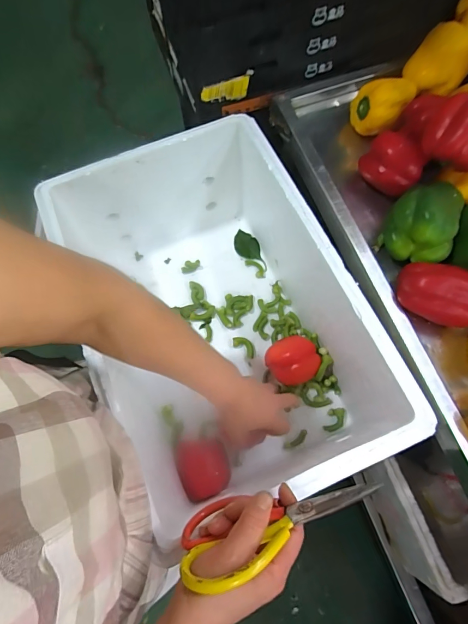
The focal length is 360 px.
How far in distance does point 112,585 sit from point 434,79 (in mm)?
706

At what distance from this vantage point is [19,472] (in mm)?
163

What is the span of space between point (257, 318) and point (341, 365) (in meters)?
0.184

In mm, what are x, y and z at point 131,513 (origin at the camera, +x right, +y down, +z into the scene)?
(-99, 194, 347)

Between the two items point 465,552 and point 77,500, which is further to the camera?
point 465,552

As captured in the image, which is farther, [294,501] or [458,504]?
[458,504]

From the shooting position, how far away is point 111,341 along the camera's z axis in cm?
35.5

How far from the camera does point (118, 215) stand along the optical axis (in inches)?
25.27

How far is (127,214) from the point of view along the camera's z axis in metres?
0.650

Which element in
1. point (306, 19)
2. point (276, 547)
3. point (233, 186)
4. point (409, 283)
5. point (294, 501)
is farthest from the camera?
point (233, 186)

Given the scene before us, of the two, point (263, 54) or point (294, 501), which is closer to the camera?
point (294, 501)

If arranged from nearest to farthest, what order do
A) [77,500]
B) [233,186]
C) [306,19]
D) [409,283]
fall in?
[77,500], [409,283], [306,19], [233,186]

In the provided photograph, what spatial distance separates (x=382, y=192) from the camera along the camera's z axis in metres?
0.513

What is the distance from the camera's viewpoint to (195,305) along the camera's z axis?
683 mm

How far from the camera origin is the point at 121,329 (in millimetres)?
347

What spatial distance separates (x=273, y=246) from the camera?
28.09 inches

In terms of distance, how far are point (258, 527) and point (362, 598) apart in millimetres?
959

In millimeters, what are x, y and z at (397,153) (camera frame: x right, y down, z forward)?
(214, -207, 471)

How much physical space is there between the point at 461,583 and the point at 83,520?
75.1cm

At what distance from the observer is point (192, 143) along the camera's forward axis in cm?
55.7

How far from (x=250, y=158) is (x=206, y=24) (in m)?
0.202

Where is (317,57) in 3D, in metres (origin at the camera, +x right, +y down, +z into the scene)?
(0.129, -0.393, 0.556)

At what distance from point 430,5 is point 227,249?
1.583ft
